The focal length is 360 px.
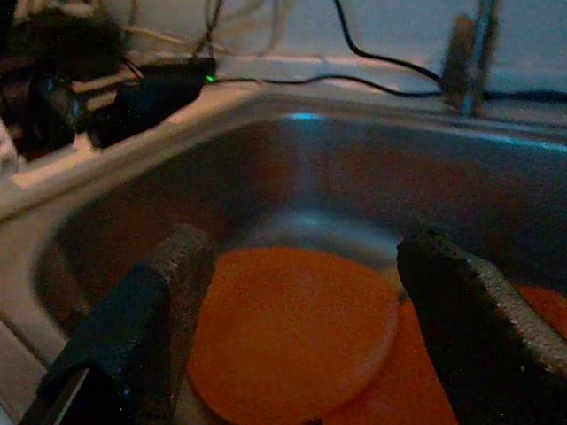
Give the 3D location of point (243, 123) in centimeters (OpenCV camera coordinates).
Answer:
(-4.8, -10.5, 43.9)

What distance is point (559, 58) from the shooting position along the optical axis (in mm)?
365

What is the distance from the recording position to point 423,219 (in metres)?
0.415

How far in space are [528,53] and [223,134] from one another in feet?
1.130

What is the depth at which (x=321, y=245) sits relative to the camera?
47.1 centimetres

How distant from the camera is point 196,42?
614 millimetres

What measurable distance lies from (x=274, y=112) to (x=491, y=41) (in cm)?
24.4

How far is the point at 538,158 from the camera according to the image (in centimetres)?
32.2

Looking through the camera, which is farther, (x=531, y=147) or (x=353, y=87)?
(x=353, y=87)

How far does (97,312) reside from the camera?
6.3 centimetres

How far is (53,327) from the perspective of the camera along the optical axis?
0.191 metres

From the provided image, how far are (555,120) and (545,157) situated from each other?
5.1cm

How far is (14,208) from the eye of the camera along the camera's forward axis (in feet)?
0.956

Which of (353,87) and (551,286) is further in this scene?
(353,87)

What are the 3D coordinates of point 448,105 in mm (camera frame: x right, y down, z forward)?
(183, -113, 388)

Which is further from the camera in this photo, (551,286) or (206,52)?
(206,52)

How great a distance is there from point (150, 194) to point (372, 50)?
0.326 m
